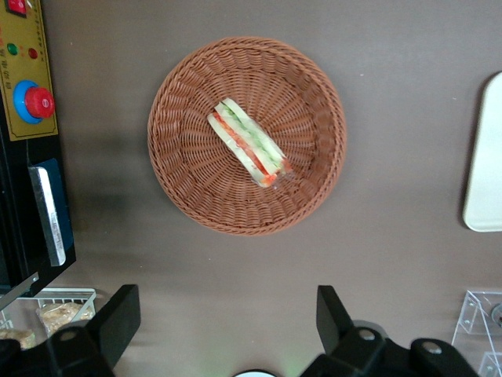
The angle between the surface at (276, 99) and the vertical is 82°.
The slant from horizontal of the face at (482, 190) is 3°.
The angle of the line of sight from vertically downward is 18°.
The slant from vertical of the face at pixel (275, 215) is 28°.
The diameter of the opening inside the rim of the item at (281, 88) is 27 cm.
